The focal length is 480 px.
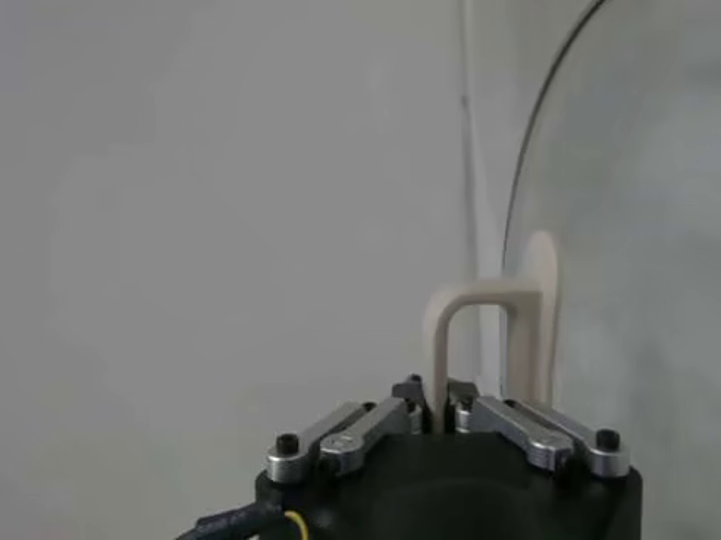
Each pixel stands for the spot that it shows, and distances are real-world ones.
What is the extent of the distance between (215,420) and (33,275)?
0.798 feet

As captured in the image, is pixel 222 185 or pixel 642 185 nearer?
pixel 642 185

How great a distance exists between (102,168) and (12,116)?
0.093 meters

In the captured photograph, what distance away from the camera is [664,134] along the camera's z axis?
18.3 cm

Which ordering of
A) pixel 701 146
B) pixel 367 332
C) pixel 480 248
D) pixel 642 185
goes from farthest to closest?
pixel 367 332 > pixel 480 248 > pixel 642 185 > pixel 701 146

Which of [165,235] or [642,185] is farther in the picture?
[165,235]

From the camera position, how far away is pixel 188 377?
552 millimetres

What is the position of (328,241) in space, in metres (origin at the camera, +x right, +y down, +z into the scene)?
(-0.033, -0.031, 0.525)

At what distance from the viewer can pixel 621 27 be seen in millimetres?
206

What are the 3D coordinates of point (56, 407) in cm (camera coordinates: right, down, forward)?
(-33.3, 15.1, 56.0)

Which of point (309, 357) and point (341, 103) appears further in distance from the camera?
point (309, 357)

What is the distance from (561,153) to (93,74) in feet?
1.501

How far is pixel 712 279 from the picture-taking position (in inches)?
6.39

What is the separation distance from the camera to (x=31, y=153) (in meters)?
0.513

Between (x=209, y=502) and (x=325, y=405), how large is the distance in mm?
181

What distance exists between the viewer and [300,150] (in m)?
0.509

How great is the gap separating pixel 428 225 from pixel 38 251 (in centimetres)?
40.7

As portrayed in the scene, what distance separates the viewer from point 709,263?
0.163m

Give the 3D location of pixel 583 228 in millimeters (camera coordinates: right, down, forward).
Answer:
(125, -23, 259)

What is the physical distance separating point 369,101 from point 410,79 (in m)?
0.048

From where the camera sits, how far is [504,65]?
1.221ft

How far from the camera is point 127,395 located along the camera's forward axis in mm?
557

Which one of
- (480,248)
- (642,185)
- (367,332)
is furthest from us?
(367,332)
